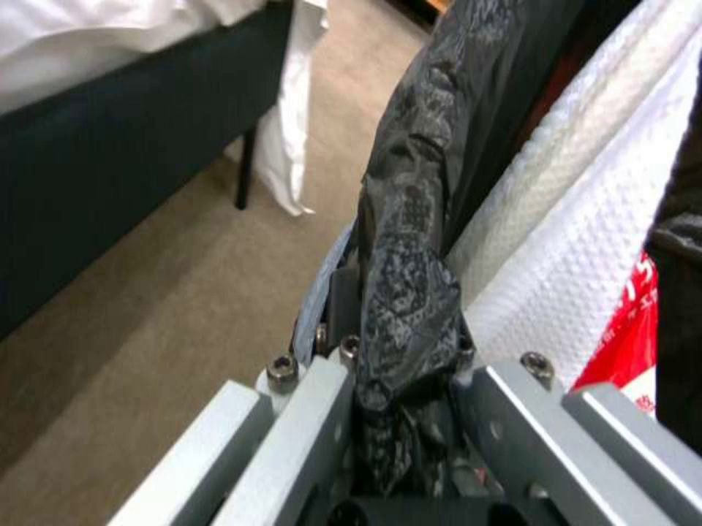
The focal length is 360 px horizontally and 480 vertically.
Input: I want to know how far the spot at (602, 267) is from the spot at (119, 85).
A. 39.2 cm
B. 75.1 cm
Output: A
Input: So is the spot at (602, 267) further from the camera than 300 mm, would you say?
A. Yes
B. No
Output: B
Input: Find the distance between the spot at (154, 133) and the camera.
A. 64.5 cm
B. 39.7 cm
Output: B
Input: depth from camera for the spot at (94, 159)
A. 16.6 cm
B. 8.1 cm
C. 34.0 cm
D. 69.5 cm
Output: C
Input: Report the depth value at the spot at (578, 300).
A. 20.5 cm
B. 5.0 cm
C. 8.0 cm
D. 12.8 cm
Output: D
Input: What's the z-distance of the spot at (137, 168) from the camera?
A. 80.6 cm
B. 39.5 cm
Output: B
